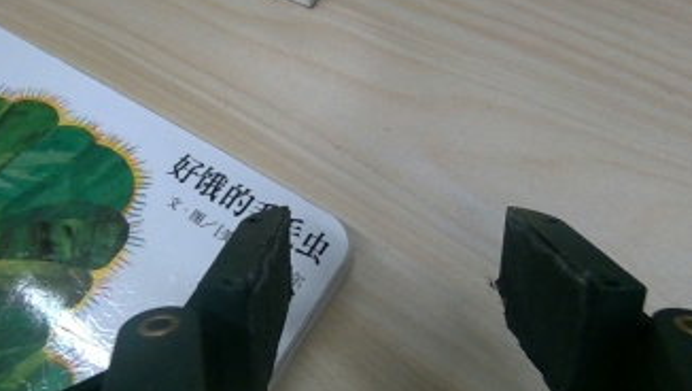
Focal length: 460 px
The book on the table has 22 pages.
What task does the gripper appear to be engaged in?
Possibly grasping a book
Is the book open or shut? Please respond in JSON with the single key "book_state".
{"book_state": "shut"}
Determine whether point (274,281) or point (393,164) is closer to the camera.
Point (274,281).
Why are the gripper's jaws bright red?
The gripper's jaws are black, not bright red.
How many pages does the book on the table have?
22 pages
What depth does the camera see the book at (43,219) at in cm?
12.7 cm.
